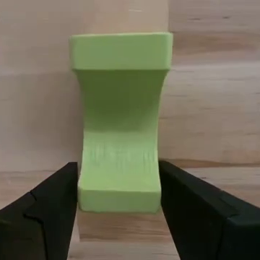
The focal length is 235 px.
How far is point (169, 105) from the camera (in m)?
0.100
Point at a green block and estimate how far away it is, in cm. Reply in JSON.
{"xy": [120, 145], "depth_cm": 9.0}
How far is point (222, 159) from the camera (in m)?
0.106
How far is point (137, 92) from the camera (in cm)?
8.0
